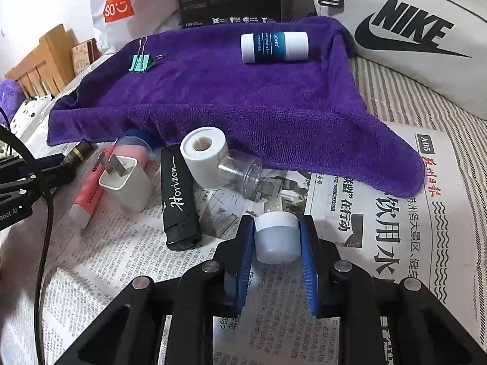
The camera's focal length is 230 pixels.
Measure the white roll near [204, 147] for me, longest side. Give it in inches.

1.6 inches

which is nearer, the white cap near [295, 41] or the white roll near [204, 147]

The white roll

